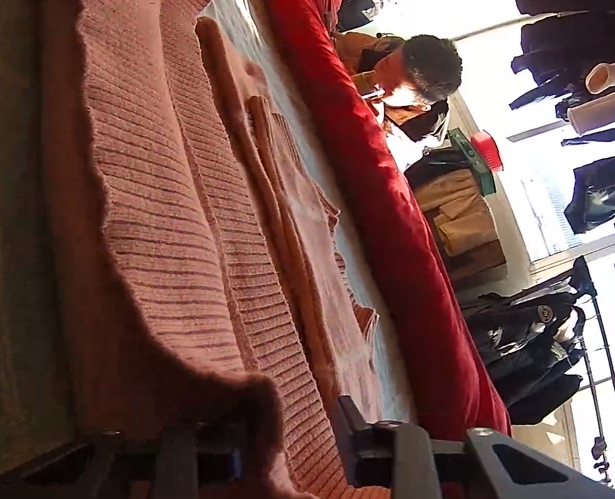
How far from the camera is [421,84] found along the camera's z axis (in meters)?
0.98

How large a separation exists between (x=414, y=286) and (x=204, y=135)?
0.50 metres

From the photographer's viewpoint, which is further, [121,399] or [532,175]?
[532,175]

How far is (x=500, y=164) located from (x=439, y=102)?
89.9cm

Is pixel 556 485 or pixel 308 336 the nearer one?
pixel 556 485

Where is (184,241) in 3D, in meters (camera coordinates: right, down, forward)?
(-0.047, -0.004, 0.159)

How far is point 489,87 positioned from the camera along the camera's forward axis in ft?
7.99

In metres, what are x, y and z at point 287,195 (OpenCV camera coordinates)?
(-0.017, -0.047, 0.366)

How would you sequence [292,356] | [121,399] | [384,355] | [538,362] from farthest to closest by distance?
1. [538,362]
2. [384,355]
3. [292,356]
4. [121,399]

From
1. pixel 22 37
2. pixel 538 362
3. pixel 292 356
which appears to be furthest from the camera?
pixel 538 362

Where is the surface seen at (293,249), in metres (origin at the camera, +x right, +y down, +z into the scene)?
(-0.011, 0.000, 0.332)

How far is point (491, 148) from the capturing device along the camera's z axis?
5.998ft

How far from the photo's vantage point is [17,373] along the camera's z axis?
0.345 feet

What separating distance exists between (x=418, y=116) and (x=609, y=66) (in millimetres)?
890

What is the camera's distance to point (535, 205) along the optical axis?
228.6cm

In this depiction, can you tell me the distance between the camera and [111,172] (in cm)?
14.4

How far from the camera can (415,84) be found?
3.240ft

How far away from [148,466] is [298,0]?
0.99 meters

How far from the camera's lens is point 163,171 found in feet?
0.55

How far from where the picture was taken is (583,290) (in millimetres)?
1554

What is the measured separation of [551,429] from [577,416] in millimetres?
188

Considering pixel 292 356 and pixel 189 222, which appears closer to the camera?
pixel 189 222

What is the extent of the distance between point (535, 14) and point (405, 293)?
1.58 m
